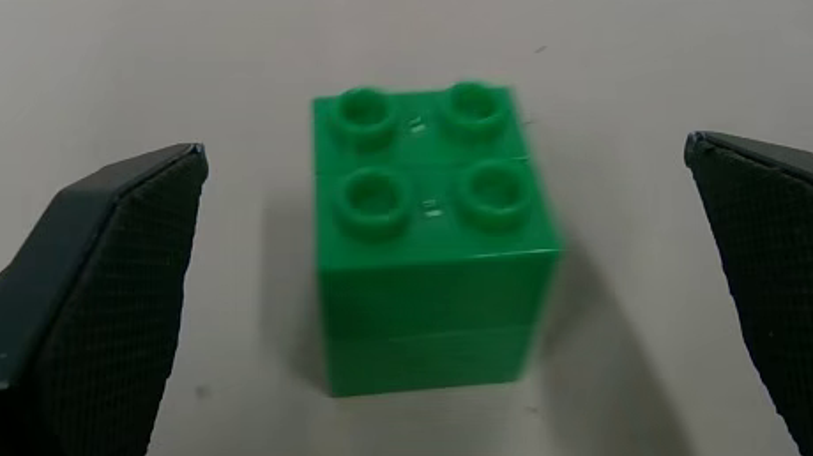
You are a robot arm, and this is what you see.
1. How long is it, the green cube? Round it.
0.05 m
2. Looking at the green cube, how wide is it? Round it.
0.03 m
